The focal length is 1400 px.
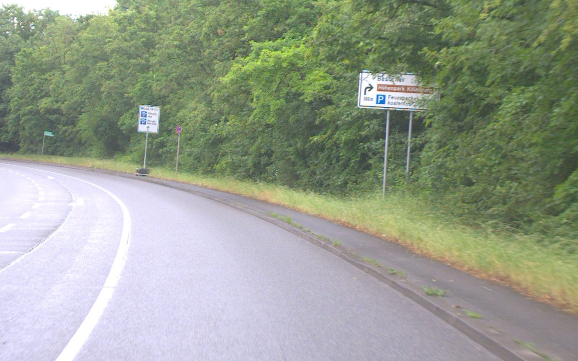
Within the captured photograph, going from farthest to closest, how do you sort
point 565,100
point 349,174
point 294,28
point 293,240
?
point 294,28, point 349,174, point 293,240, point 565,100

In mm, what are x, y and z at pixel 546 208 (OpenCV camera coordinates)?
(4380, 481, 23983)

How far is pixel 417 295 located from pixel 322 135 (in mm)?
30626

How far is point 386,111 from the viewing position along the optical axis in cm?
3991

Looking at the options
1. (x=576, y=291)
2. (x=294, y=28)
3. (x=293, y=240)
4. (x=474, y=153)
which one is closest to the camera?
(x=576, y=291)

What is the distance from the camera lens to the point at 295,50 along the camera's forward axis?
45800 millimetres

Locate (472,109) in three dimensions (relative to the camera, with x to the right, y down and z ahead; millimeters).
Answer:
(4124, -1593, 31622)

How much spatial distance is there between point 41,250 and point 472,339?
1203 cm

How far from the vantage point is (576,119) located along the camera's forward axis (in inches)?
908

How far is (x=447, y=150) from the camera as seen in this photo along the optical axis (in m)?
31.8

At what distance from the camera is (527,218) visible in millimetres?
25849

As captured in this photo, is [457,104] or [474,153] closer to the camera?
[474,153]

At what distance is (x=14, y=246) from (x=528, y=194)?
8767 mm

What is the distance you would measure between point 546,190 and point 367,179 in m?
19.3

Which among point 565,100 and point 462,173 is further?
point 462,173

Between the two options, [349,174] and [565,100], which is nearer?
[565,100]

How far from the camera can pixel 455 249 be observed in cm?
2036

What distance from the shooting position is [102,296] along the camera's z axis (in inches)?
603

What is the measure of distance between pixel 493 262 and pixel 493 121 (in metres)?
10.6

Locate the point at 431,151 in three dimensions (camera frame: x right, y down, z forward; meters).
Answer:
(3.98, -0.81, 39.22)

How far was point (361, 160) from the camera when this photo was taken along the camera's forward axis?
4454 cm

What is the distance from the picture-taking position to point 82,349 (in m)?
11.2

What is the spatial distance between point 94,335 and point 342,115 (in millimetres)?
30131
